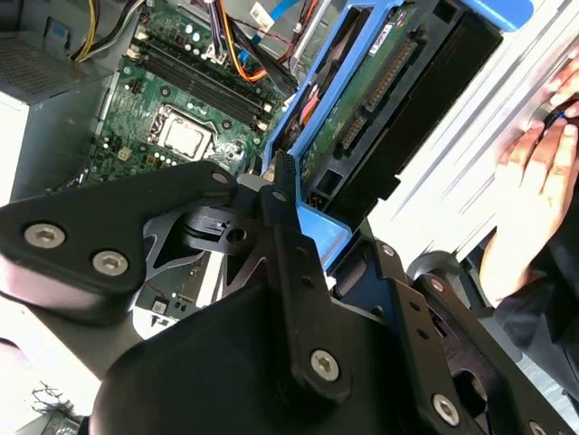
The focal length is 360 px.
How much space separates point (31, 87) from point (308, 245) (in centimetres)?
30.0

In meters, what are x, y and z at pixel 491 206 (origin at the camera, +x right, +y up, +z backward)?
(0.279, 0.012, -0.490)

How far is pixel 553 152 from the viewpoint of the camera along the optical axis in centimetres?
39.4

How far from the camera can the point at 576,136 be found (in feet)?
1.250

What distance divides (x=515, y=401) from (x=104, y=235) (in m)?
0.101

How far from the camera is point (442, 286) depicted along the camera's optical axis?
4.76 inches

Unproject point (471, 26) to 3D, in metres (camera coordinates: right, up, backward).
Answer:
(0.055, 0.056, -0.107)

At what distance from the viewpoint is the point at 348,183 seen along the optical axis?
0.442 ft

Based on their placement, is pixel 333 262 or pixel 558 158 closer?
pixel 333 262

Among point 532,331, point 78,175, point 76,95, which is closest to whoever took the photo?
point 76,95

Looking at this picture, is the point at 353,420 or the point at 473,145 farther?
the point at 473,145

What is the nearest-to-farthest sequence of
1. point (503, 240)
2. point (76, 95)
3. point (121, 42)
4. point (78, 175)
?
1. point (76, 95)
2. point (121, 42)
3. point (78, 175)
4. point (503, 240)

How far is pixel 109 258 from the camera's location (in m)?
0.070

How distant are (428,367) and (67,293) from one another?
74 millimetres

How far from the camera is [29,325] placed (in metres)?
0.065

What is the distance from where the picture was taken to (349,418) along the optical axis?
2.58 inches

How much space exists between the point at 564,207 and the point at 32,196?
1.892 ft

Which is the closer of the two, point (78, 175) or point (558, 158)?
point (558, 158)

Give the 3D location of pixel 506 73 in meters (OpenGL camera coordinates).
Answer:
(0.248, 0.160, -0.404)

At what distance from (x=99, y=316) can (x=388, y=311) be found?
0.227 ft

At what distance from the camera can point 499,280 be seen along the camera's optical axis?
58.3cm

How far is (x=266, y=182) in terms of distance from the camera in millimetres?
132

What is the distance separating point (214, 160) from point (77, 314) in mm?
380
